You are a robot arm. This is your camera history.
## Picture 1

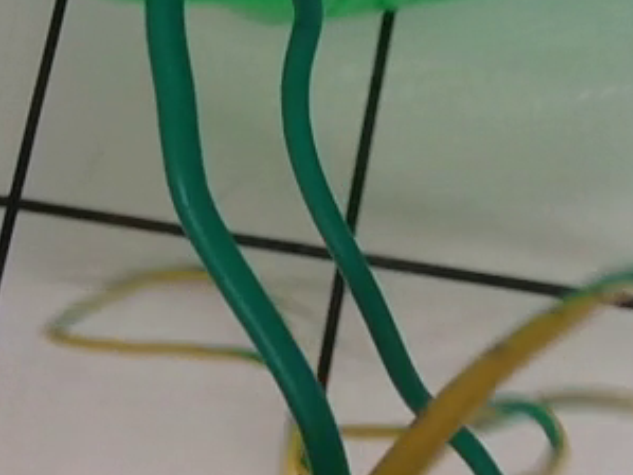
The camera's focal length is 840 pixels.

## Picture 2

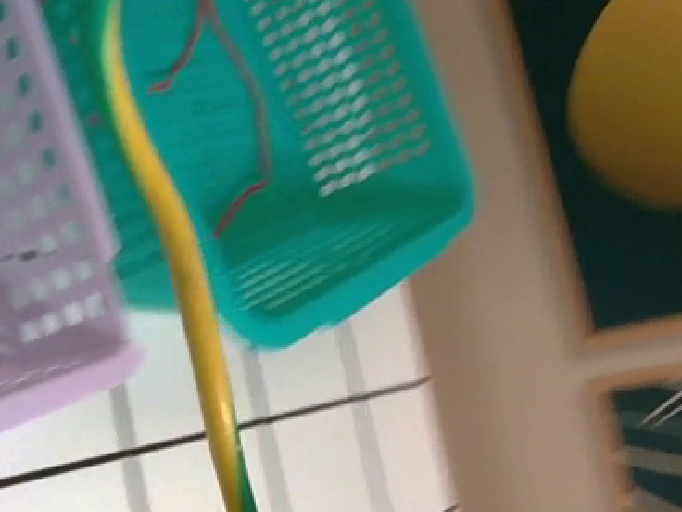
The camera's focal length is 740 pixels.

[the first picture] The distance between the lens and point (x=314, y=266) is 23.1 centimeters.
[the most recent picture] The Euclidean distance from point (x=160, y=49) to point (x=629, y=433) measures 42.3 centimeters.
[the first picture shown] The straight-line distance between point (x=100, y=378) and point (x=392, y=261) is 8.8 centimeters.
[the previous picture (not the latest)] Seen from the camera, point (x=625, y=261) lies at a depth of 22.0 centimeters.
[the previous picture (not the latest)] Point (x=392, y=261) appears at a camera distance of 22.9 centimeters.
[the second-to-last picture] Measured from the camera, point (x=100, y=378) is 23.3 centimeters away.
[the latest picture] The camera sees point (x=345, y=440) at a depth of 48.1 centimeters.
